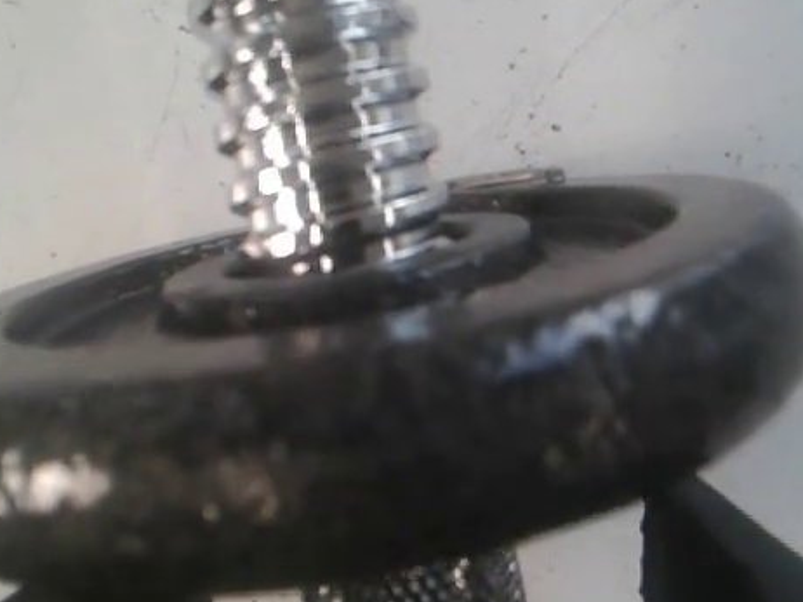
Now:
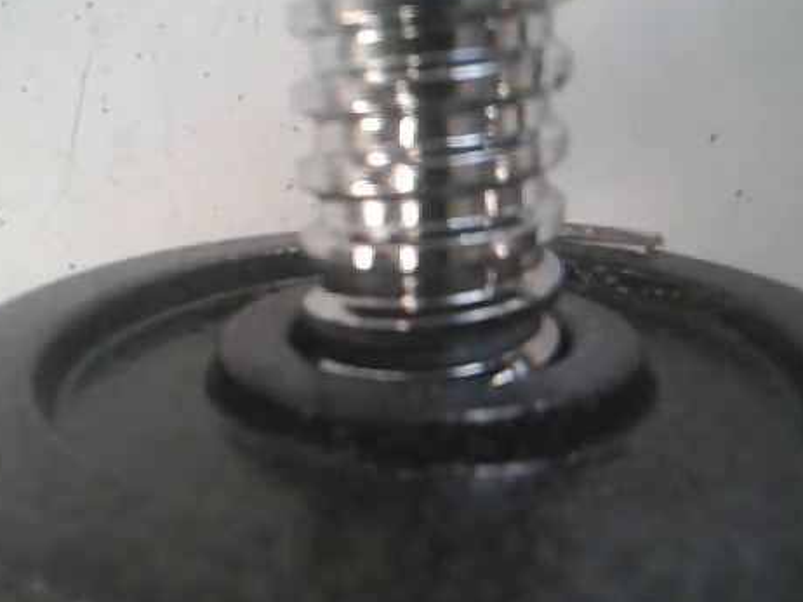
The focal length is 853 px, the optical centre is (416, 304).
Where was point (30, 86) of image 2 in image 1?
[221, 182]
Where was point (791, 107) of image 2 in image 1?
out of view
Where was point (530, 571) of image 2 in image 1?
on the gripper
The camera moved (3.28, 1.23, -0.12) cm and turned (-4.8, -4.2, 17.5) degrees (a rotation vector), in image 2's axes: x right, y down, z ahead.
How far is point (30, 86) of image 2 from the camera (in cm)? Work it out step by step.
Match in image 1: (221, 182)
Lens distortion: small
With the camera's turn undone = (221, 182) rotated by (4.8, 4.2, -17.5) degrees = (245, 167)
Disparity in x = 245 - 30 = 215 px
Pixels from centre = 245 - 416 = -171 px
Depth = (focal length * move right - pixels from centre * move ahead) / disparity = (853 * 3.28 - (-171) * (-0.12)) / 215 = (2797.84 - 20.52) / 215 = 2777.32 / 215 = 12.9 cm
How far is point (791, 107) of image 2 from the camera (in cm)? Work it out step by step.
Match in image 1: out of view, so can't triangulate
Depth by eye ≈ 13.4 cm
